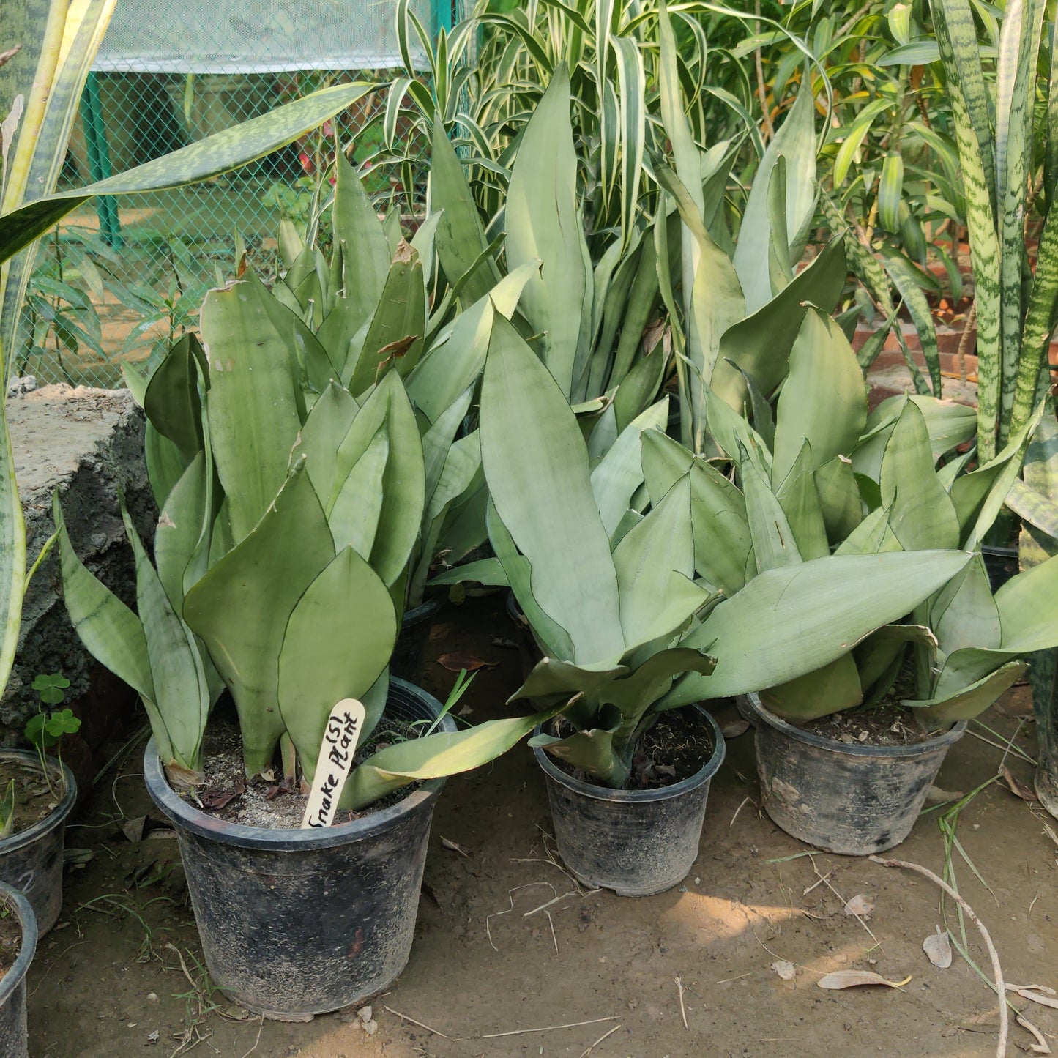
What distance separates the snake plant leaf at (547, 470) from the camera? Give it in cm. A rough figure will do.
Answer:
Its depth is about 130 centimeters.
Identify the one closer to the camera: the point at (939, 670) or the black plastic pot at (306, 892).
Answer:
Going with the black plastic pot at (306, 892).
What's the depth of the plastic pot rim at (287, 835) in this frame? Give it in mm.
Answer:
The camera is 1184 millimeters from the plastic pot rim at (287, 835).
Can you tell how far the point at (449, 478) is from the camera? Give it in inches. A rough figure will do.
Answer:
57 inches from the camera.
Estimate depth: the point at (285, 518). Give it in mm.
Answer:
Approximately 1115 millimeters.
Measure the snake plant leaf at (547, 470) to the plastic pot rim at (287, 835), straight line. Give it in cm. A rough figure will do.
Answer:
~38 centimeters
